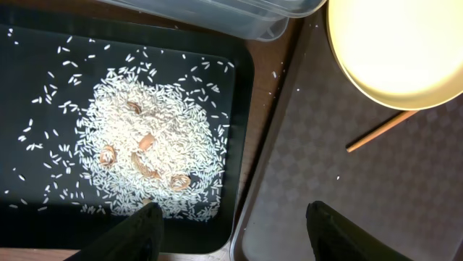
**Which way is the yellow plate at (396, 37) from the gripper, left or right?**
right

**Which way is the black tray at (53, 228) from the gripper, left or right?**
left

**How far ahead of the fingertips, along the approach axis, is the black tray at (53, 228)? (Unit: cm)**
approximately 8.5 cm

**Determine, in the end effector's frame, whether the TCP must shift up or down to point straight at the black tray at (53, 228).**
down

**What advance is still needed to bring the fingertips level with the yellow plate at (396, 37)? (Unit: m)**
approximately 0.181 m

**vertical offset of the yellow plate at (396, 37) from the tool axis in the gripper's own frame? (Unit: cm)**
5.4 cm up

